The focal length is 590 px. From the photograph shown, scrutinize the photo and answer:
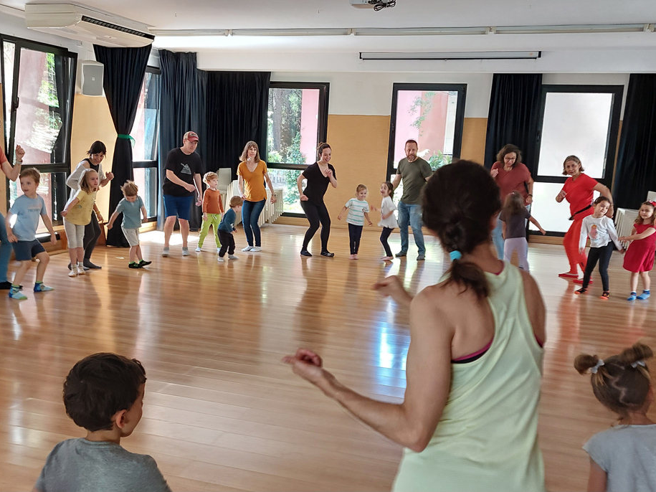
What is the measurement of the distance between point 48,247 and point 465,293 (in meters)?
7.06

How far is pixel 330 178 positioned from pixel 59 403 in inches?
195

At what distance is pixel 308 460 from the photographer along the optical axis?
103 inches

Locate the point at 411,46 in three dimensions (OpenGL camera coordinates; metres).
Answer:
(1.16, 2.76, -8.12)

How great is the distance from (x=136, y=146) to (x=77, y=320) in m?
4.88

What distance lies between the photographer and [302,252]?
766 centimetres

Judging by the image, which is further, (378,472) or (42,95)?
(42,95)

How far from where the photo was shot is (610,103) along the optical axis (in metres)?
9.03

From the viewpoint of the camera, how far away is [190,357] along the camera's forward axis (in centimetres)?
384

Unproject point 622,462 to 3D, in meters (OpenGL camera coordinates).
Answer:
(0.86, -0.63, -1.69)

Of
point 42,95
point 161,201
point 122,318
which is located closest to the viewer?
point 122,318

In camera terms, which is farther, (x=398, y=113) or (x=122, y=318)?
(x=398, y=113)

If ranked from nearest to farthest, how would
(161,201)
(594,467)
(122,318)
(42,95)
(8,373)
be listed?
(594,467)
(8,373)
(122,318)
(42,95)
(161,201)

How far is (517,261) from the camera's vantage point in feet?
24.2

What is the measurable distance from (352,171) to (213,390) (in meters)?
7.16

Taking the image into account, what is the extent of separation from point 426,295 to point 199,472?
182 cm

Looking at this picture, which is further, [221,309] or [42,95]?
[42,95]

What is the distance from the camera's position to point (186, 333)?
14.3 feet

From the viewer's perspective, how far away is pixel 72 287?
18.1ft

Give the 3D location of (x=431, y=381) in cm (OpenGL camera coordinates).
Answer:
(18, -23, -101)

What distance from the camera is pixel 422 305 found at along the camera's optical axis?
3.43ft

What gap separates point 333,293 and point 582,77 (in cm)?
593

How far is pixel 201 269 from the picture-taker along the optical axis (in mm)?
6565
